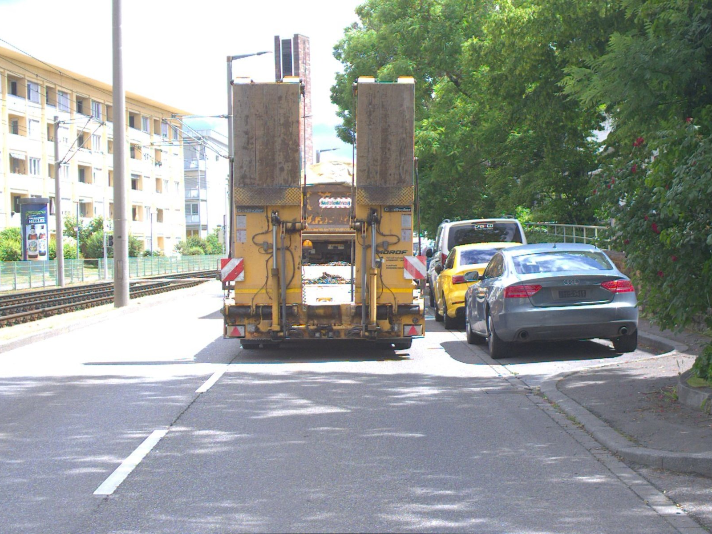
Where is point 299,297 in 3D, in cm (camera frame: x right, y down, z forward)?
(-69, 36, 1859)

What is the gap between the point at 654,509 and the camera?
8562 millimetres

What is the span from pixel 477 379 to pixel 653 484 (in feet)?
23.0

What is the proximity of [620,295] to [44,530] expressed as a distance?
1137cm

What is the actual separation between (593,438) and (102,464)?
3710 mm

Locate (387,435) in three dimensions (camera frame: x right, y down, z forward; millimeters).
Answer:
(246, 1298, 11818)

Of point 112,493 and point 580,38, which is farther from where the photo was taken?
point 580,38

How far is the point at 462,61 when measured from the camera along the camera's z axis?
4038cm

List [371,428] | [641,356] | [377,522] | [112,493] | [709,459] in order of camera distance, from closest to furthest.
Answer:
[377,522] < [112,493] < [709,459] < [371,428] < [641,356]

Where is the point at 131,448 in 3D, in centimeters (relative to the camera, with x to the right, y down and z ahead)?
(-163, 131, 1104)

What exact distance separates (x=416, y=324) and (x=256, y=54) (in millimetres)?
47943

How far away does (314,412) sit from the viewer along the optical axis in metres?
13.4

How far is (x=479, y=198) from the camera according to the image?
42616mm

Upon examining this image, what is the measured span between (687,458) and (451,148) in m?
29.7

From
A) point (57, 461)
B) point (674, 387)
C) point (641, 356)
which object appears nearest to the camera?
point (57, 461)

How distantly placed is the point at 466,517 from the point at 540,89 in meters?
30.3

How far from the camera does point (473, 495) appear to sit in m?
9.12

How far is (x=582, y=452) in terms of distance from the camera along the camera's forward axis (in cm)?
1079

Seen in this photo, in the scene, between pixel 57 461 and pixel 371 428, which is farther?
pixel 371 428

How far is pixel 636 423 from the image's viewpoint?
39.3ft

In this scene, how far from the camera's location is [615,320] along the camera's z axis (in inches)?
711

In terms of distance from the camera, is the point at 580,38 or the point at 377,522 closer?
the point at 377,522

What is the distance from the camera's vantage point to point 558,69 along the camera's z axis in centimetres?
3745
